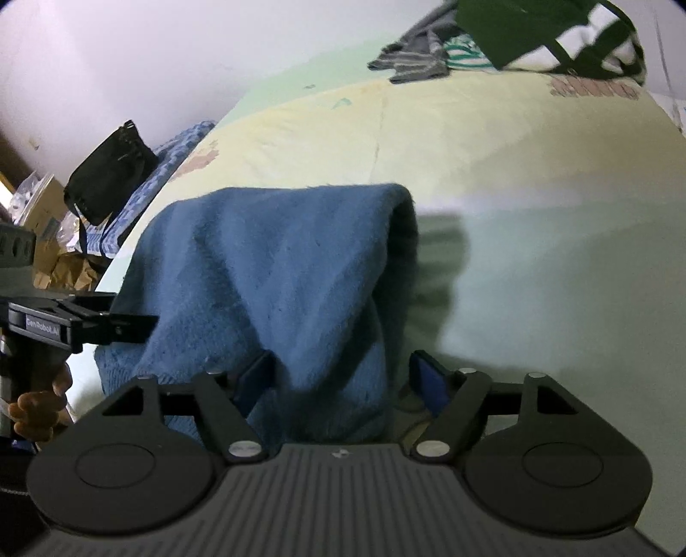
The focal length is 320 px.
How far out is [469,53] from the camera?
0.337 metres

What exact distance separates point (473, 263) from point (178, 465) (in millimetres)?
179

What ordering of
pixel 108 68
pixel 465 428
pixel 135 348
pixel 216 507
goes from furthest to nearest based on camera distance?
pixel 108 68, pixel 135 348, pixel 465 428, pixel 216 507

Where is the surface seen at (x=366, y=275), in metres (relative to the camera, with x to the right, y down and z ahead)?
(0.009, -0.002, 0.120)

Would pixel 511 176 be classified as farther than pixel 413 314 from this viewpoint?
Yes

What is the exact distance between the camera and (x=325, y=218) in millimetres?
138

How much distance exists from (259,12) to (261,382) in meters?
0.782

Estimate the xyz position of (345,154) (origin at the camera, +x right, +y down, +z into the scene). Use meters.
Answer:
(0.002, -0.129, 0.311)

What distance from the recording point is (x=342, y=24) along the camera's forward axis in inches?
20.59

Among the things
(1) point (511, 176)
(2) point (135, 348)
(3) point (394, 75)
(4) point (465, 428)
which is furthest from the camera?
(3) point (394, 75)

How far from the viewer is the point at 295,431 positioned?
11.2cm

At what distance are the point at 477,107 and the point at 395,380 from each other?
283mm

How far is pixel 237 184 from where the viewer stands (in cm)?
37.2

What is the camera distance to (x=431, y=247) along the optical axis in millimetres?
200

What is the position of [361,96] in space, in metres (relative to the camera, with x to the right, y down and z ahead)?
(0.025, -0.257, 0.395)

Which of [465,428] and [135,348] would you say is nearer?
[465,428]

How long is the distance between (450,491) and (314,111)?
1.552 feet

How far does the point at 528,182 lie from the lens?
0.651 ft

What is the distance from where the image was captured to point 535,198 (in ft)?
0.615

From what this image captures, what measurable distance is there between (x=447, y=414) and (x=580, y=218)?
0.178 metres

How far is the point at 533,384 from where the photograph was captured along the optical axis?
7.5 cm

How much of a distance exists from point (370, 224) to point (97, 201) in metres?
0.830

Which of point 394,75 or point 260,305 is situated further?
point 394,75
